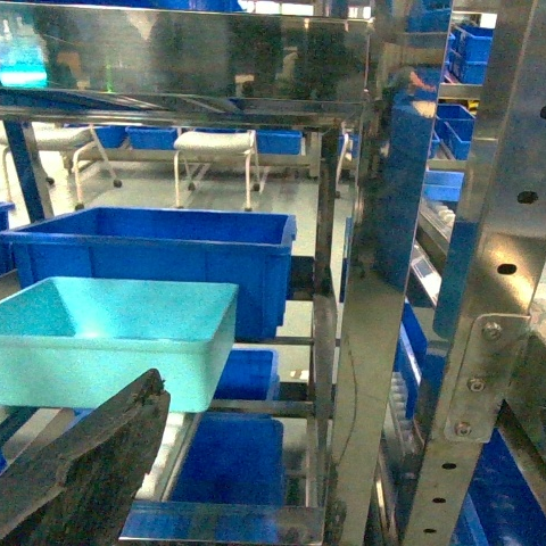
From the hand's current position, the perforated steel post located at (510,251) is to the right.
